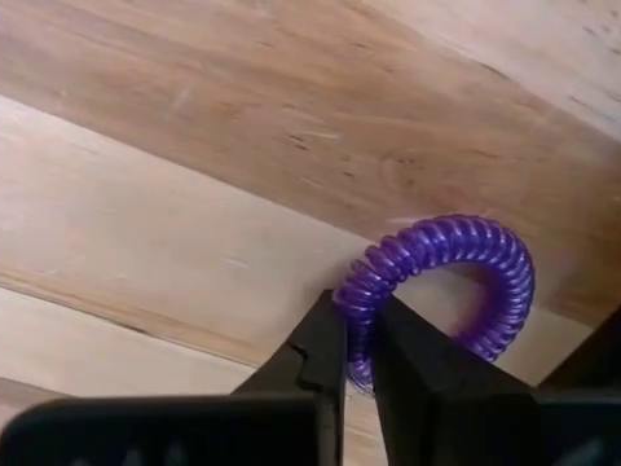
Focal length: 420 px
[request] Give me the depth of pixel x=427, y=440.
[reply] Around 6.2 cm
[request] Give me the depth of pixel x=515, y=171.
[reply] Around 9.9 cm
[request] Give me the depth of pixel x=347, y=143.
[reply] Around 9.6 cm
